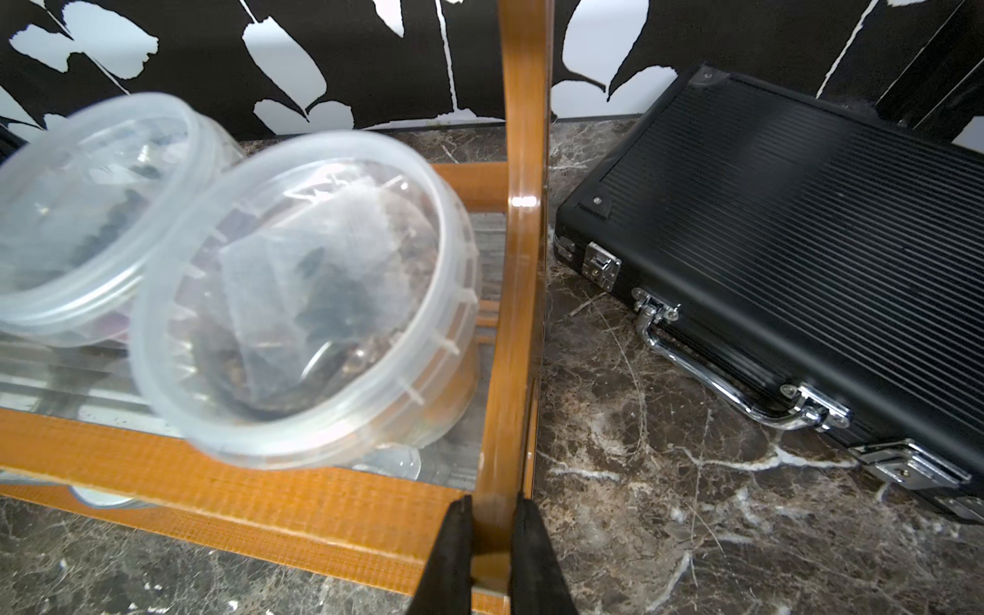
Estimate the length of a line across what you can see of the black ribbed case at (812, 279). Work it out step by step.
Actual span ~ 22.1 cm
Endpoints: (746, 415), (889, 124)
Apparent span = sqrt((889 - 746)**2 + (415 - 124)**2) = 324 px
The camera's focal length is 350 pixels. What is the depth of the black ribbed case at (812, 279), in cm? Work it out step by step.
Depth = focal length * actual span / apparent span = 350 * 22.1 / 324 = 23.9 cm
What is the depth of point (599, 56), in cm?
34.9
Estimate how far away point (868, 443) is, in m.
0.197
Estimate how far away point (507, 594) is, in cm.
7.8
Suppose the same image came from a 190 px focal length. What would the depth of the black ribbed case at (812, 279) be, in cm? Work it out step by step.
Depth = focal length * actual span / apparent span = 190 * 22.1 / 324 = 13.0 cm
